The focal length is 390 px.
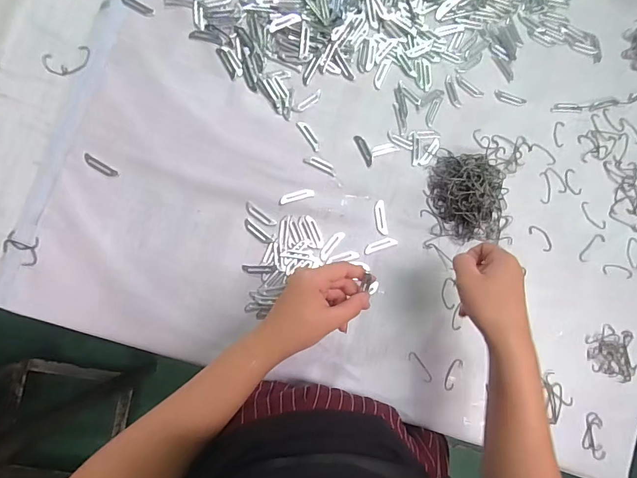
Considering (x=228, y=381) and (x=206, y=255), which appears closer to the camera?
(x=228, y=381)

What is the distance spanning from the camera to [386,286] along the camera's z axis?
1.517 feet

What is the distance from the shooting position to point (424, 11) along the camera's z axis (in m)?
0.506

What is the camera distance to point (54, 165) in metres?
0.457

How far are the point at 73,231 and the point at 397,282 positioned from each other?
0.371 metres

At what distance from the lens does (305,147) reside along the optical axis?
475mm

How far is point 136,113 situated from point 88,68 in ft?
0.260

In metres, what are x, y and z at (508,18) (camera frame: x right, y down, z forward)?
(0.248, -0.285, 0.511)

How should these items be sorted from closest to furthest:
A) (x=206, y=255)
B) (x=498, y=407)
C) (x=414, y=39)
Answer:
1. (x=498, y=407)
2. (x=206, y=255)
3. (x=414, y=39)

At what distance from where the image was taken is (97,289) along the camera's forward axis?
433 mm

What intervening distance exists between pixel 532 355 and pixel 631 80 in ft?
1.418

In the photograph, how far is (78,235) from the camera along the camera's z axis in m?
0.447

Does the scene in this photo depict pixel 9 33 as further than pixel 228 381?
Yes

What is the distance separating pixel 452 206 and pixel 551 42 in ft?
0.880

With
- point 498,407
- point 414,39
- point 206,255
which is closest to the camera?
point 498,407

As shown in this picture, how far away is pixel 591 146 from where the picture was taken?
492 mm

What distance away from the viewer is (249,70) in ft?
1.589

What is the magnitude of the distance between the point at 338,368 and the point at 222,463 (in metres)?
0.168

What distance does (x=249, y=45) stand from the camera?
488 mm

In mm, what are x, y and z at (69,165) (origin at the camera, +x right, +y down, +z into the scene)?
(-276, -80, 459)

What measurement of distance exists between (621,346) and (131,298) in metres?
0.589

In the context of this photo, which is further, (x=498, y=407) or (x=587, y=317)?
(x=587, y=317)

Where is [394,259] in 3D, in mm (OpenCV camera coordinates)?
(94, 26, 466)
